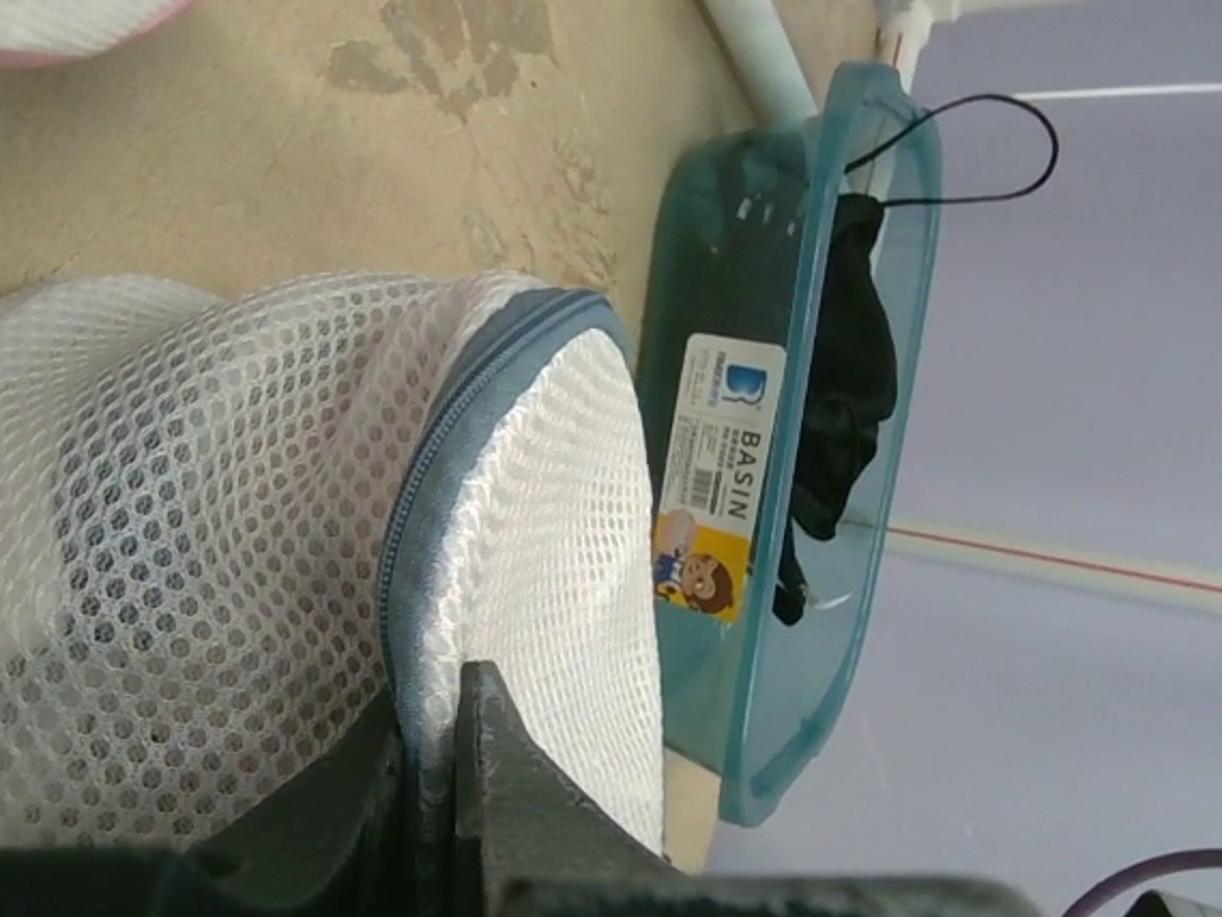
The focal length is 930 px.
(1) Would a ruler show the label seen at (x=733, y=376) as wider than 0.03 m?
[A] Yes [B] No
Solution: A
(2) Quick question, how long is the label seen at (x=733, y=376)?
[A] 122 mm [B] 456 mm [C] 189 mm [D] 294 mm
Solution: A
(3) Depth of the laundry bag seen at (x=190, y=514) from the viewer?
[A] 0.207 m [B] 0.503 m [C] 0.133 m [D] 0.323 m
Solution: C
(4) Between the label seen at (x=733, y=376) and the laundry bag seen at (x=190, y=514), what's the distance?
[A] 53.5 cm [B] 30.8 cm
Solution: B
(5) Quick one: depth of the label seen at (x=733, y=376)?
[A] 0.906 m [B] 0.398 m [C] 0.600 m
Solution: B
